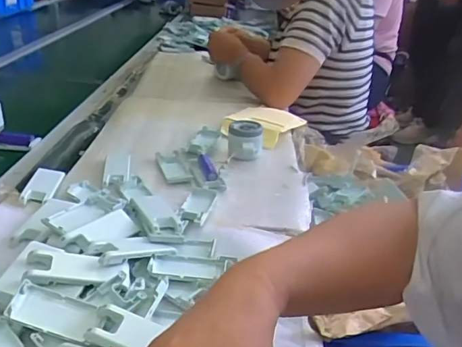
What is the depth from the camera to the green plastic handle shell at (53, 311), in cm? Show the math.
Edge pixels: (15, 294), (98, 325)
Real span parallel to the image plane ~ 8.0 cm
Span in the image = sqrt((98 - 15)**2 + (325 - 294)**2) = 89 px
Focal length ~ 490 px
Distance from the camera = focal length * real span / span in the image = 490 * 8.0 / 89 = 44.0 cm
